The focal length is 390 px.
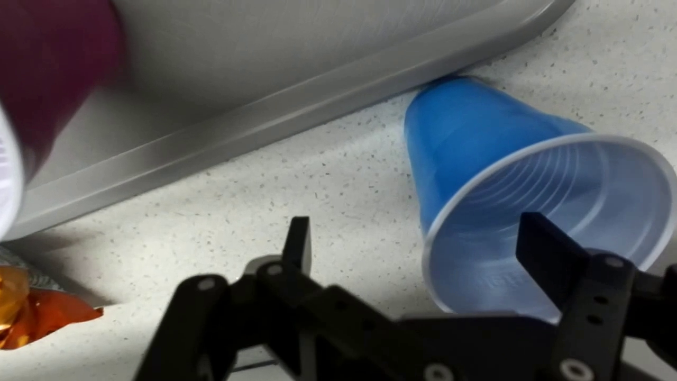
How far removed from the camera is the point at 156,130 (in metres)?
0.223

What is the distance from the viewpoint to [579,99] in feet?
0.799

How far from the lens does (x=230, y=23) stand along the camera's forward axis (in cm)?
19.6

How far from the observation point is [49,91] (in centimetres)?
12.1

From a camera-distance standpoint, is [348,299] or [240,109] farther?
[240,109]

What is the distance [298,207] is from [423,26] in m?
0.138

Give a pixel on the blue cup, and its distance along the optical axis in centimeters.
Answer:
[465, 134], 15.4 centimeters

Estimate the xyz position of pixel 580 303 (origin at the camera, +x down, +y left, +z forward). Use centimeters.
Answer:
(2.7, -5.5, 8.9)

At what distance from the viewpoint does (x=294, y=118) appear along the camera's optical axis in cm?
21.3

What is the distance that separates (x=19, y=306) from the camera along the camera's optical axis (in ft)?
0.743

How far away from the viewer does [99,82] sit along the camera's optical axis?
173 millimetres

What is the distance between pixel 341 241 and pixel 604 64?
0.202 metres

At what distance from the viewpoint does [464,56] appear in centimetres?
20.4

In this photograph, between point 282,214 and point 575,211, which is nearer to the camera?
point 575,211

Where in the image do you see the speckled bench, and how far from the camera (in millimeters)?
(328, 190), 262 millimeters

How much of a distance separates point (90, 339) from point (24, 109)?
0.927 ft

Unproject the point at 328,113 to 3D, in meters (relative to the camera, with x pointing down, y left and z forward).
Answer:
(-0.040, 0.007, 0.213)

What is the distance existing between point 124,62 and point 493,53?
194 mm

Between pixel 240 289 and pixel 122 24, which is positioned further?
pixel 122 24
